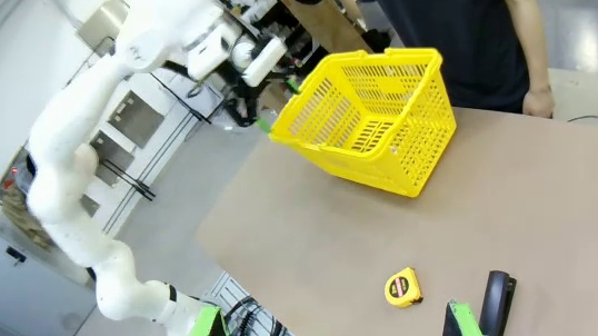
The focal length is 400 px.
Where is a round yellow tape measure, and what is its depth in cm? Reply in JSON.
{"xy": [402, 292], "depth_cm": 66.2}
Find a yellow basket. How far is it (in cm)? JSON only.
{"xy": [370, 118], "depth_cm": 99.9}
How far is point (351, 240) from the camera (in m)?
0.826
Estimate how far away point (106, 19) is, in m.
3.652
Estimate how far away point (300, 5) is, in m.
2.117
